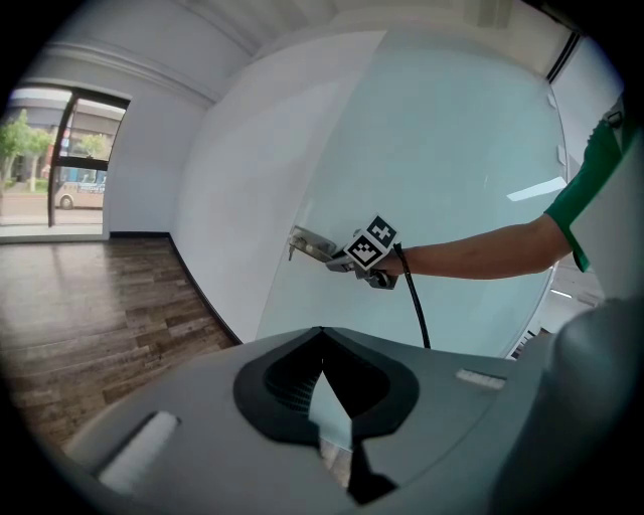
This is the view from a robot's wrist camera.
<question>Quick one: depth of the white wall @ (216, 191)?</question>
<answer>Depth: 98.4 cm.</answer>
<question>Give me the range from the camera to pixel (459, 317).</question>
<answer>Looks like 33.9 cm.</answer>
<question>i need the depth for pixel (297, 301)</question>
<answer>Estimated at 56.4 cm.</answer>
<question>Camera-to-pixel (219, 348) range?</question>
<answer>It's roughly 88.5 cm from the lens.</answer>
